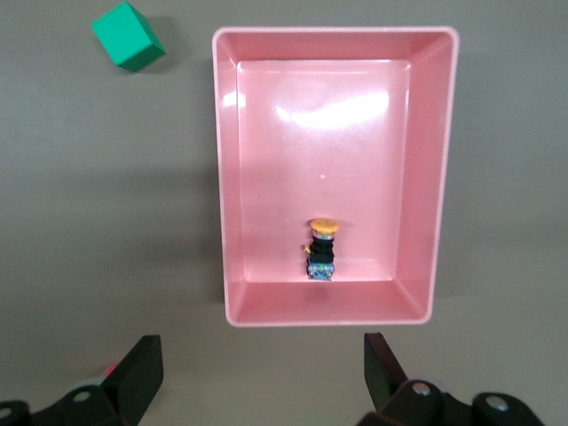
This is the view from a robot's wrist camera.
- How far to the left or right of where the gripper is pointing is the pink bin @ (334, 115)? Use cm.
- right by 7.6 centimeters
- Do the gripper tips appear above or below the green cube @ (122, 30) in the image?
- below
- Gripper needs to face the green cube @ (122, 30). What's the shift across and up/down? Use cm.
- left by 16.5 centimeters, then up by 23.5 centimeters
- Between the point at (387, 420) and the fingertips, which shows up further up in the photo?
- the fingertips
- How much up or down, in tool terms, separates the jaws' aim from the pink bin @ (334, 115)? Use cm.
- up by 15.3 centimeters
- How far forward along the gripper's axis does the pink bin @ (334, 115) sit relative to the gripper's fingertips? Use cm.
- 29.7 centimeters
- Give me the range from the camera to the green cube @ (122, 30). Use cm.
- 37.2 centimeters
